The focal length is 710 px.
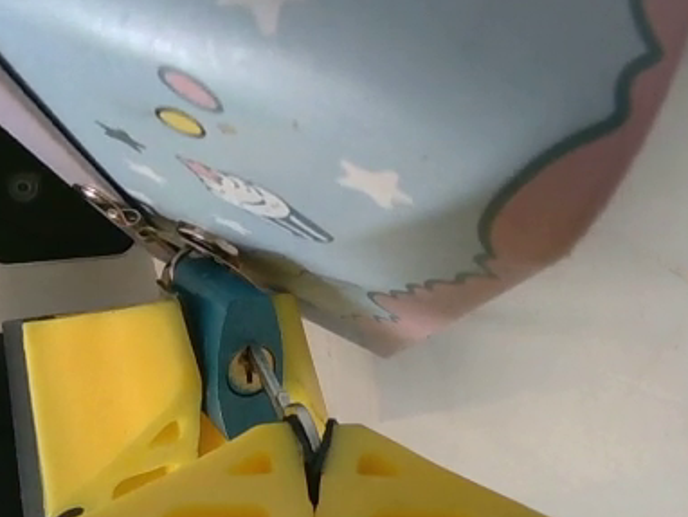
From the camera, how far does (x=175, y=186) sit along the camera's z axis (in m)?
0.102

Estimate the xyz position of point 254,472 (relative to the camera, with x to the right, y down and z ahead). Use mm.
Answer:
(-10, 24, 80)

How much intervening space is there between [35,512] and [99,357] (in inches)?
1.65

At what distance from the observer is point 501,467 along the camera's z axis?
29.7 cm

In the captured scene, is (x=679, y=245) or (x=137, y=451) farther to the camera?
(x=679, y=245)

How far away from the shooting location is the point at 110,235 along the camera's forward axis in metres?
0.198

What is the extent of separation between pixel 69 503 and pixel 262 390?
35mm

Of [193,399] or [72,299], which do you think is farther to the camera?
[72,299]

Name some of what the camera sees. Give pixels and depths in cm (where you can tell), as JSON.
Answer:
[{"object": "thin silvery key", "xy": [303, 417]}, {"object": "small blue padlock", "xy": [222, 321], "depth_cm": 11.1}]

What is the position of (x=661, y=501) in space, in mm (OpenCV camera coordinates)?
(88, 67, 205)

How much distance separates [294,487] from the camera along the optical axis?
7.6 centimetres

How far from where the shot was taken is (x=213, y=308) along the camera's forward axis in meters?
0.114

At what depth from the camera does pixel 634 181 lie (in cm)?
19.8

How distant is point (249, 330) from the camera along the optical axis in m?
0.117

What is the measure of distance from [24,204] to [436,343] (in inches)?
8.41

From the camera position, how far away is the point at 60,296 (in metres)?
0.194

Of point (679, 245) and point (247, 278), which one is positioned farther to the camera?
point (679, 245)
